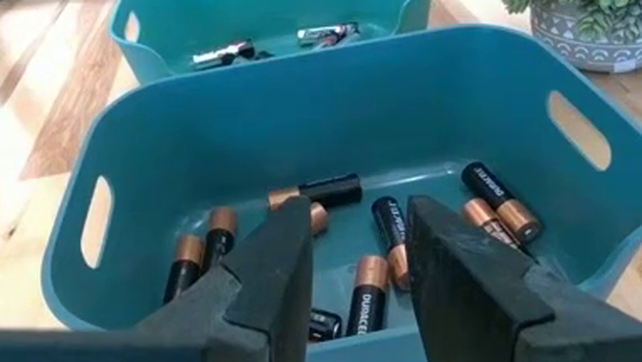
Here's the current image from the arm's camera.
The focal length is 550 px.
<question>Before grasping, in my camera's picture, do I need to go up or down to point straight at the dark copper-ended battery seen at (372, 270)?</question>
<answer>down</answer>
<question>Whether the copper-topped dark battery seen at (484, 184) is to the gripper's right. Return a boolean.</question>
<answer>True</answer>
<question>left or right to line up w/ the dark copper-ended battery seen at (372, 270)?</question>
<answer>right</answer>
<question>Along the gripper's forward direction, how far do the fingertips have left to the dark copper-ended battery seen at (372, 270) in m? Digits only.</question>
<answer>0.102</answer>
<question>Advance the TCP 0.084 m along its approach direction: would it remain short of the copper-topped dark battery seen at (484, 184)? Return a boolean.</question>
<answer>True</answer>
